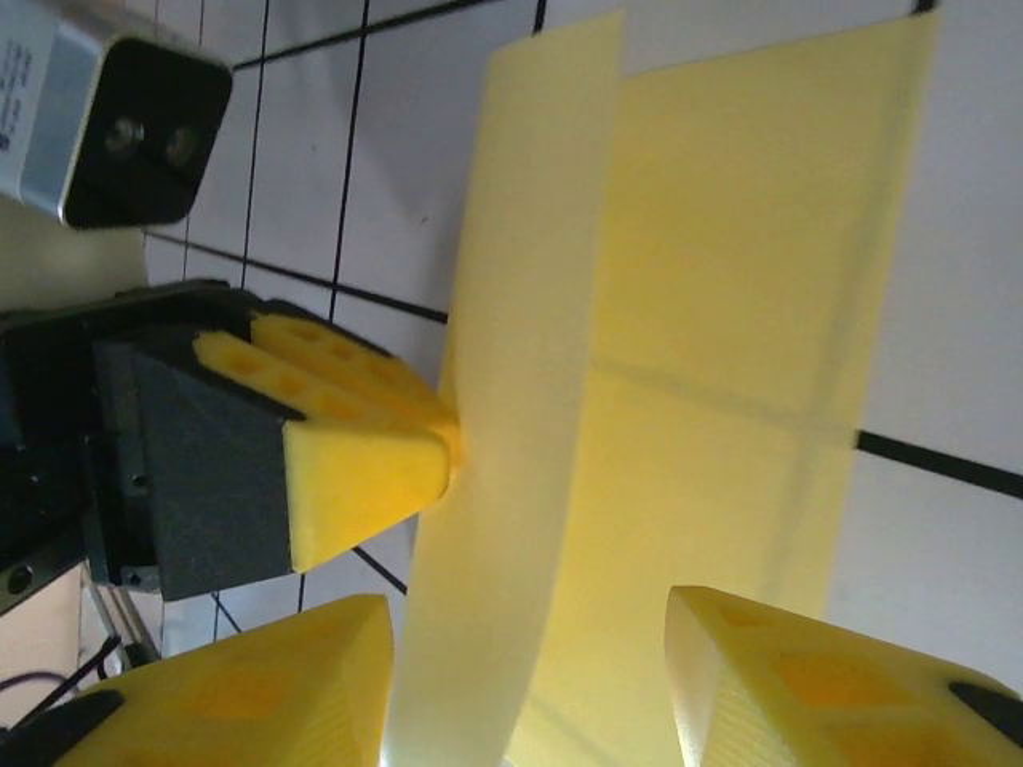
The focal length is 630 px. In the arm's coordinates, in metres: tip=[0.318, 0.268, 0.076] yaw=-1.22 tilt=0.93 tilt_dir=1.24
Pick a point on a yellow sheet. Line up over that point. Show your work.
Yellow sheet: pixel (659, 422)
Where the gripper would land: (737, 557)
Gap right in the picture: about -0.018 m
Gap up in the picture: about 0.030 m
Picture right, in the arm's axes = (cos(yaw), sin(yaw)) = (cos(-1.22), sin(-1.22)) = (0.344, -0.939)
Picture up, in the arm's axes = (-sin(yaw), cos(yaw)) = (0.939, 0.344)
Move = gap right * picture right + gap up * picture up = -0.018 * (0.344, -0.939) + 0.030 * (0.939, 0.344) = (0.022, 0.027) m
Goal = tip + move = (0.318, 0.268) + (0.022, 0.027) = (0.340, 0.295) m
Distance to move = sqrt(0.022^2 + 0.027^2) = 0.035 m
Lined up before the move (within 0.02 m)? 0.035 >= 0.02, so no
